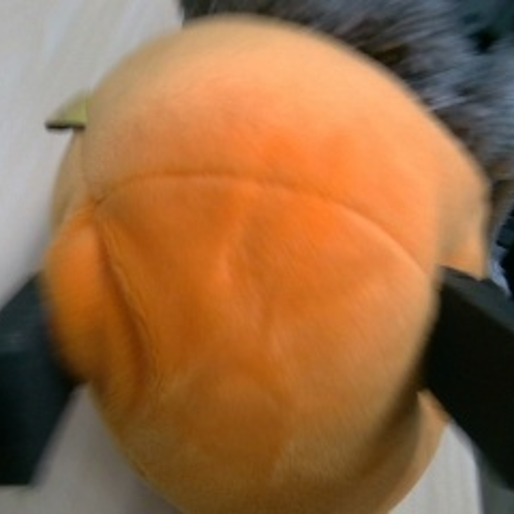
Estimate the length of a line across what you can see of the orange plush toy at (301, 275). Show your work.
True span ≈ 6.5 cm
Opposite edges: (53, 243), (435, 293)
Apparent span = √((435 - 53)² + (293 - 243)²) = 385 px
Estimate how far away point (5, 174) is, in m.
0.190
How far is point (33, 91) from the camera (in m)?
0.219
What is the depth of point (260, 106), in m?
0.071
